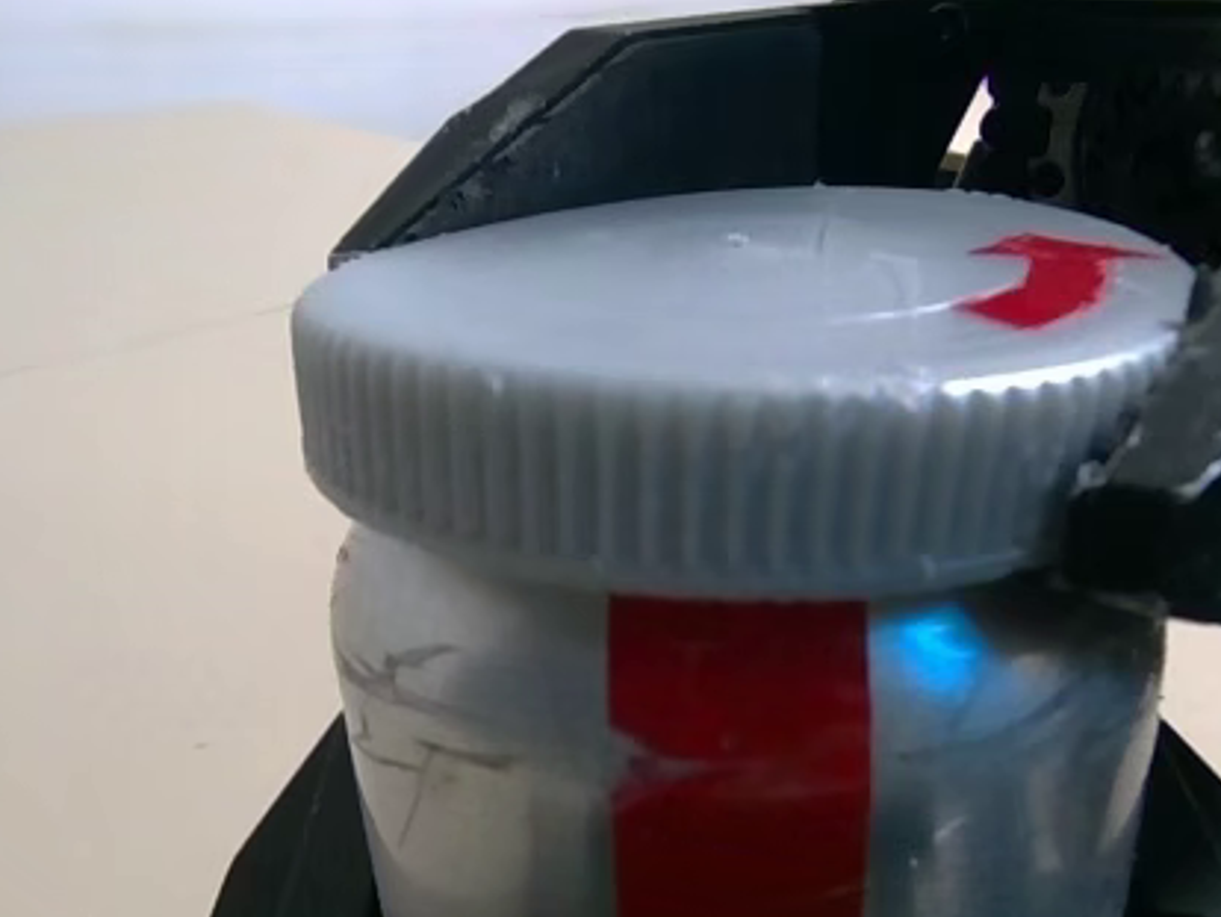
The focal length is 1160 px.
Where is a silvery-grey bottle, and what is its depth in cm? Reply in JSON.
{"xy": [735, 782], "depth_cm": 6.5}
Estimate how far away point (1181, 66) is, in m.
0.123
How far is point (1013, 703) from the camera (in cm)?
6.6
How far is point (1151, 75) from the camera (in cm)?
12.6
